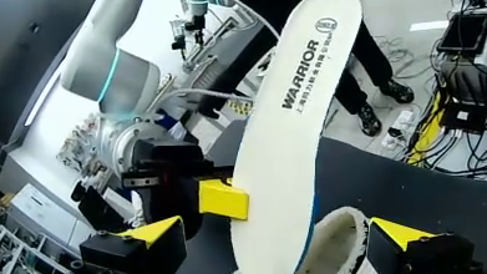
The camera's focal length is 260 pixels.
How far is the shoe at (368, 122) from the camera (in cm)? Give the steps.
Real size ≈ 17.5 cm
Edge pixels: (360, 108), (376, 135)
Size in the image = √((376 − 360)² + (135 − 108)²) = 31 px
Distance = focal length × real size / size in the image = 260 × 17.5 / 31 = 146.8 cm
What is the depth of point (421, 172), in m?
0.248
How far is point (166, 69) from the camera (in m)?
4.297
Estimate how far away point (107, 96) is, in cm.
33.7
